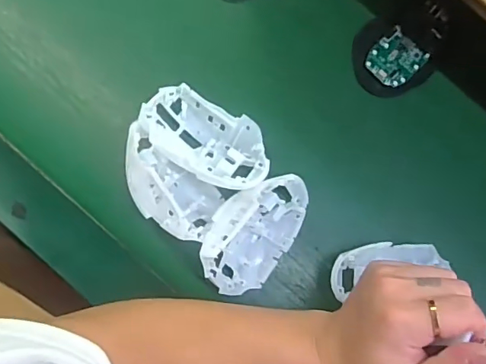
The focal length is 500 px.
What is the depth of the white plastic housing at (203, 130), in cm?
44.5
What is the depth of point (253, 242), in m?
0.413
